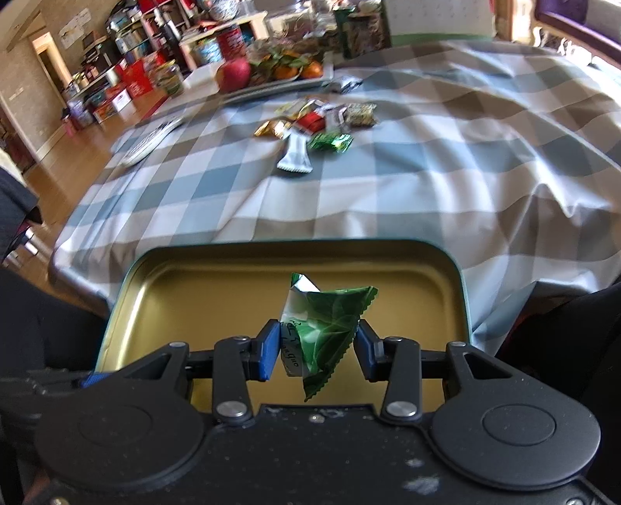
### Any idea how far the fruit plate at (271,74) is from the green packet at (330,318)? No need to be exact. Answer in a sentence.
The fruit plate at (271,74) and the green packet at (330,318) sit about 541 mm from each other.

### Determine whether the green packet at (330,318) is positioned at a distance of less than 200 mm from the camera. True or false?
true

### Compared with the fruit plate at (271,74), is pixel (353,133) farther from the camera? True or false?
false

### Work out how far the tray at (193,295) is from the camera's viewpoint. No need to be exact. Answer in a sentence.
Along the camera's viewing axis, the tray at (193,295) is 258 mm out.

